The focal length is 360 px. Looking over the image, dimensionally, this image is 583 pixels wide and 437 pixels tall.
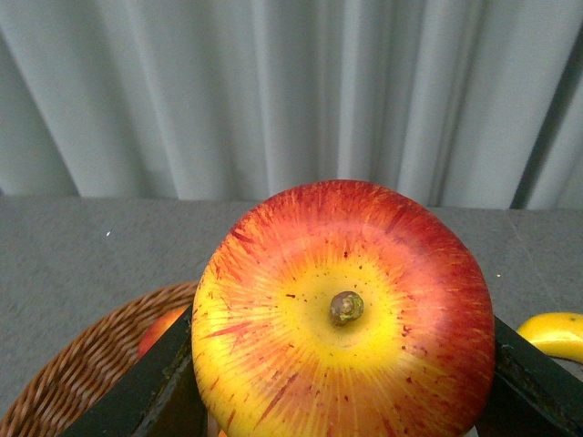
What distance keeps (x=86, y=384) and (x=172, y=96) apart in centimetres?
33.3

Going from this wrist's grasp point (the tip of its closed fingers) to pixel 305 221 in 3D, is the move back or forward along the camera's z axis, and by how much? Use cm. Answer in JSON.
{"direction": "back", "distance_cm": 2.5}

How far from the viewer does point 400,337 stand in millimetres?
67

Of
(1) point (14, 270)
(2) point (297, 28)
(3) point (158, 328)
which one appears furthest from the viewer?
(1) point (14, 270)

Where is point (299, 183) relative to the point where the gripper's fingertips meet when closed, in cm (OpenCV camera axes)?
(0.3, -8.1, 43.3)

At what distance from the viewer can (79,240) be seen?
0.490 metres

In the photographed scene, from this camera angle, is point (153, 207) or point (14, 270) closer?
point (14, 270)

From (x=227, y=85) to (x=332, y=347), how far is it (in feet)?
1.540

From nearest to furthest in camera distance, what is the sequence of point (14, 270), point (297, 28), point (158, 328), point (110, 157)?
point (158, 328)
point (297, 28)
point (14, 270)
point (110, 157)

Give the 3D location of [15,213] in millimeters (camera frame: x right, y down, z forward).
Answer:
(-421, -16, 551)

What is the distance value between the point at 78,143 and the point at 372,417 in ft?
1.883

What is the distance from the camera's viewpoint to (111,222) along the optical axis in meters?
0.523

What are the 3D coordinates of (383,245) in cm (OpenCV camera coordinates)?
(1.9, 0.4, 7.3)

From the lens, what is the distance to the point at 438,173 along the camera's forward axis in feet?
1.629

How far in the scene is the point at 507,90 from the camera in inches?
16.66

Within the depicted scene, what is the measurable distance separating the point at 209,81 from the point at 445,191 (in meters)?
0.361

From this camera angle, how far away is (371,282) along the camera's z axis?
0.072 m

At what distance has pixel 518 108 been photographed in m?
0.428

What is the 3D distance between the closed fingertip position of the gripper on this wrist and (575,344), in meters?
0.326

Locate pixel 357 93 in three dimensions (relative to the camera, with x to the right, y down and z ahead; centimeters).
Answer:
(7.8, -15.4, 42.8)

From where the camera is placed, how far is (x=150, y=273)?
1.416 ft

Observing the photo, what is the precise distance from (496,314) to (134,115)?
1.733ft

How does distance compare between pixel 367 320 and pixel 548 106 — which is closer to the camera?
pixel 367 320

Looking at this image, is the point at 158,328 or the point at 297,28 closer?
the point at 158,328

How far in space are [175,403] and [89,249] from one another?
47.5 centimetres

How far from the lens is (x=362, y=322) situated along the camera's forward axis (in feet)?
0.228

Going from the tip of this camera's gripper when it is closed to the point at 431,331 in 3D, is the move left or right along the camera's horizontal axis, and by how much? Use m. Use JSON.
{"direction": "right", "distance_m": 0.017}
